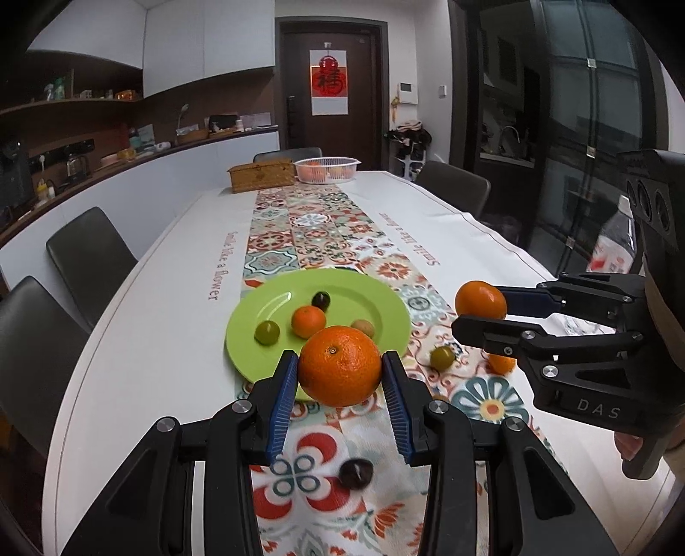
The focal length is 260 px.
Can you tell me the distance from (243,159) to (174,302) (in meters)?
1.68

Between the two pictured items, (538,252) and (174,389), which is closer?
(174,389)

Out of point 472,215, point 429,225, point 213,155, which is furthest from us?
point 213,155

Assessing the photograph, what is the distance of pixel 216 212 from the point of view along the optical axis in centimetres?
74.3

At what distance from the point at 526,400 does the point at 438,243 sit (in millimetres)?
372

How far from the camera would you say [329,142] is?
7.060 feet

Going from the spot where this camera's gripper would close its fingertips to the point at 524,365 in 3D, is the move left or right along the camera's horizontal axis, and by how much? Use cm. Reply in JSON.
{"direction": "right", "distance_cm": 8.5}

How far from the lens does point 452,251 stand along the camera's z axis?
489 mm

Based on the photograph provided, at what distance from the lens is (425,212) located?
675 mm

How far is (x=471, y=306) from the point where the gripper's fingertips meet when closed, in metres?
0.08

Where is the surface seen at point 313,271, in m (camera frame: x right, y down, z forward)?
(-0.039, -0.029, 0.396)

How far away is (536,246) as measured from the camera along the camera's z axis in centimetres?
121.4

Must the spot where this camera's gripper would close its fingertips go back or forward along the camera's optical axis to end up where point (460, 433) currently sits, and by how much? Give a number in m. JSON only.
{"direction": "back", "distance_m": 0.066}

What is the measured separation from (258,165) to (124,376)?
2.890 feet

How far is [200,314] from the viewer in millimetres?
350

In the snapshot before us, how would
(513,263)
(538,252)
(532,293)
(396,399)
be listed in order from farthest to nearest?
(538,252), (513,263), (532,293), (396,399)

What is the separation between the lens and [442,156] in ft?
5.90

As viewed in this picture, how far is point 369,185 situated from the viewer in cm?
91.8

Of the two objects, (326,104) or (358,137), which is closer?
(326,104)

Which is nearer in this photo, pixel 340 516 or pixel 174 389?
pixel 340 516

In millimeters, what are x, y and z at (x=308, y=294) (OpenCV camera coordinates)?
(-44, 5, 370)

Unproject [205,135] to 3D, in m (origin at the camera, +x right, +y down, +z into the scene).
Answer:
(-1.015, -1.180, 1.556)

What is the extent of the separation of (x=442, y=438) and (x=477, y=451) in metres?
0.01

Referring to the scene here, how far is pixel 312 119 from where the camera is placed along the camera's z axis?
6.531ft

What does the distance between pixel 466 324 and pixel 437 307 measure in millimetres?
232

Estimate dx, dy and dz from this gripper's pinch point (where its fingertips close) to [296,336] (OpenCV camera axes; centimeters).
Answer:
(-5.0, 2.0, 17.8)

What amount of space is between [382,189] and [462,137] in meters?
1.30
